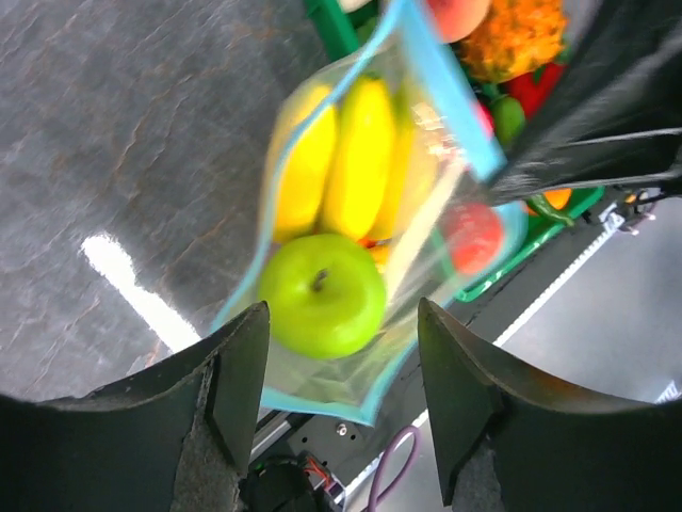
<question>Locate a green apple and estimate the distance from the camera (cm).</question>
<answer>322,294, 24 centimeters</answer>
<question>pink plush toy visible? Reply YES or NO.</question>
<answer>NO</answer>
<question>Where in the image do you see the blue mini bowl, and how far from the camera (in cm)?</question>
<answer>I don't see a blue mini bowl.</answer>
